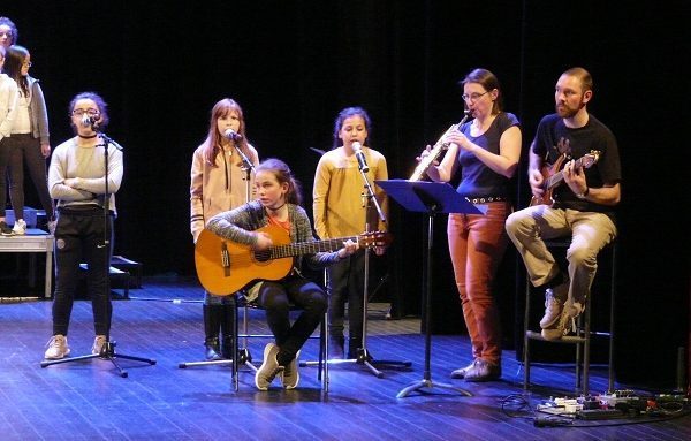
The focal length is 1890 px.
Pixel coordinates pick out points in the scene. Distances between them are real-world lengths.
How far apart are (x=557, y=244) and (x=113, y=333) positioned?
16.0ft

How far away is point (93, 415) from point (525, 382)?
7.88 ft

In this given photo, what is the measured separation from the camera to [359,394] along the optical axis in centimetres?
1064

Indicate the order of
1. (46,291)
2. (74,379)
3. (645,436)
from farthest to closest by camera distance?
(46,291), (74,379), (645,436)

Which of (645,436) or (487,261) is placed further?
(487,261)

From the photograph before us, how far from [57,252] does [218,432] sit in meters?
3.37

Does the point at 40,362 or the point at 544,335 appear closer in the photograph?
the point at 544,335

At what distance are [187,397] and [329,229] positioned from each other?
7.32 ft

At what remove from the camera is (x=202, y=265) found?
1076 centimetres

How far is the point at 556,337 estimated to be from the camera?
32.6ft

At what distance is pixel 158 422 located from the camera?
9.35m

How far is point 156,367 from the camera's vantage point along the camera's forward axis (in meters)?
11.8

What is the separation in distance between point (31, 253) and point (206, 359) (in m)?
6.03

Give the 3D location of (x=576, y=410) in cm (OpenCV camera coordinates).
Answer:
(120, 99, 982)

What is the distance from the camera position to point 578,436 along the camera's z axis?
9130 mm

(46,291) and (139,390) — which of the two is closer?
(139,390)

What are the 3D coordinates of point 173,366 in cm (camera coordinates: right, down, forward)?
(-108, 92, 1189)

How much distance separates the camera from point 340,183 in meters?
12.1

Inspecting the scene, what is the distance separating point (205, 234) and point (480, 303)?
1750 millimetres

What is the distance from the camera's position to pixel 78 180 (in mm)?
11894

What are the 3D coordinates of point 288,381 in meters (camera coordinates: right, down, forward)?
(-0.32, 0.92, 10.78)

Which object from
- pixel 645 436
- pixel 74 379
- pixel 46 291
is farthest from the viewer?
pixel 46 291

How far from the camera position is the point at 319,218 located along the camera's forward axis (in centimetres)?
1220
